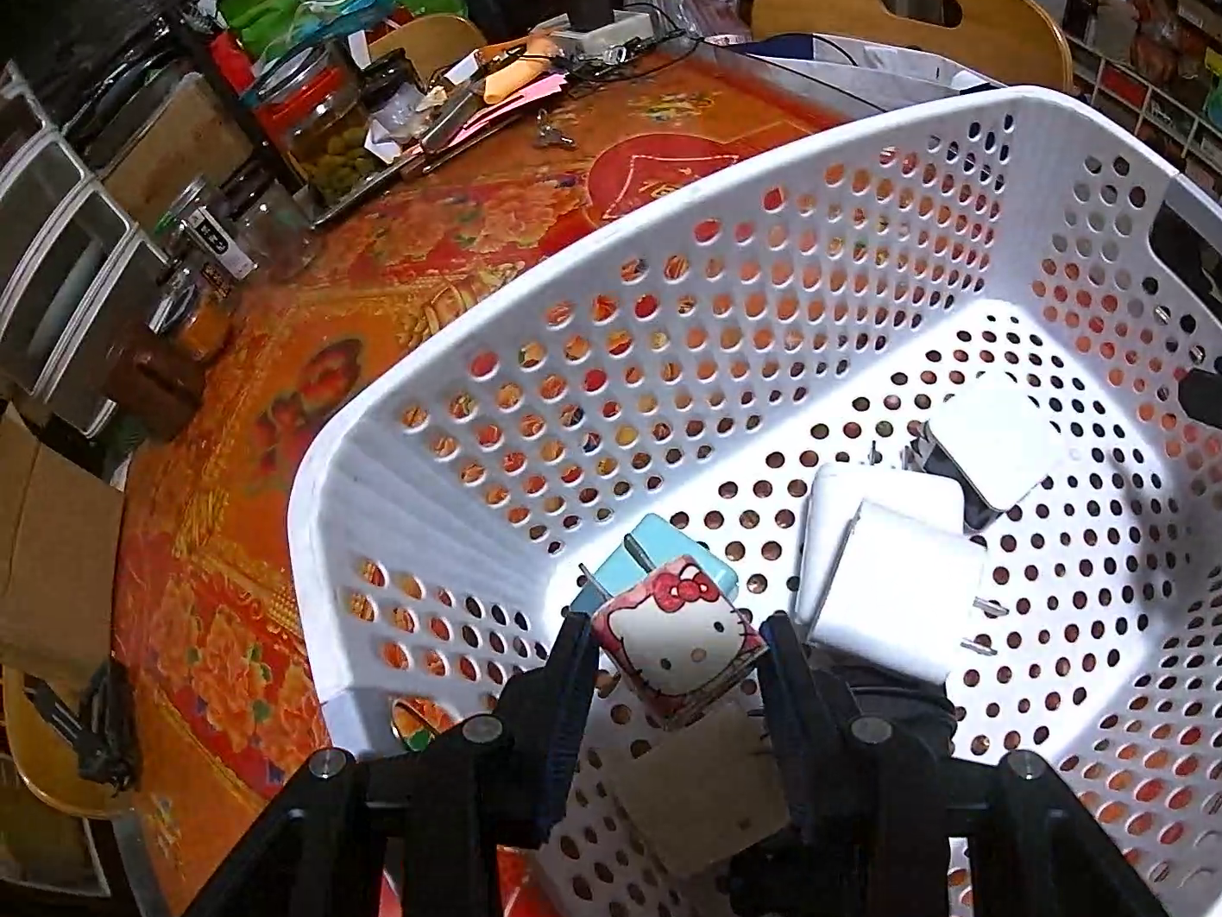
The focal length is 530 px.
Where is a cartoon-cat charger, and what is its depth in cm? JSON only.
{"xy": [677, 650], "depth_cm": 10.4}
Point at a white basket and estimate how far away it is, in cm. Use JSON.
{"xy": [519, 311], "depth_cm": 12.2}
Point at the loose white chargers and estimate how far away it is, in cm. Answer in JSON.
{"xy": [889, 585], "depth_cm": 13.4}
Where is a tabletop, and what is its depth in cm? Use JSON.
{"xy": [346, 293], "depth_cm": 35.4}
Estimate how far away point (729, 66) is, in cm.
40.3
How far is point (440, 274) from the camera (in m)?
0.331
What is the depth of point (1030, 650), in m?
0.162
